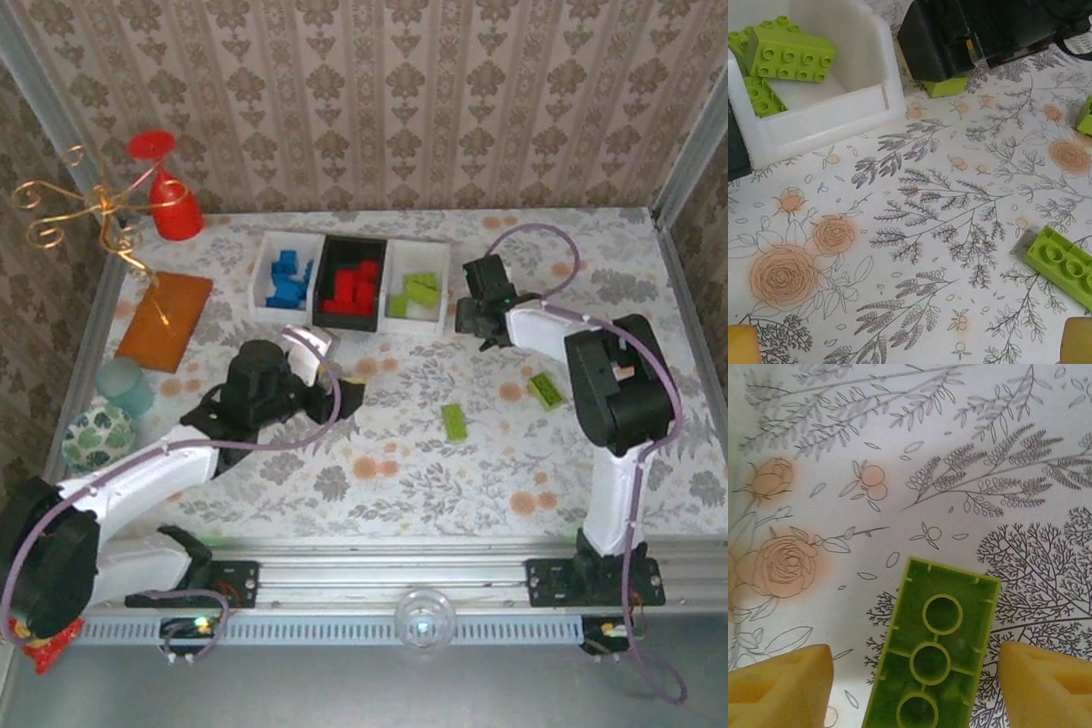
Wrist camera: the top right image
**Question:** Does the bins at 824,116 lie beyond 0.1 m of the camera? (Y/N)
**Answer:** Y

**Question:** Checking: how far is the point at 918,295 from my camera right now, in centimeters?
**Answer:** Looks like 25.7 cm.

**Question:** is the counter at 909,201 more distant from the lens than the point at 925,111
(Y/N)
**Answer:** N

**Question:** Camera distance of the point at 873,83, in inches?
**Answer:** I'd say 12.5 in.

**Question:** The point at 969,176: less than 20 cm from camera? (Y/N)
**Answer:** N

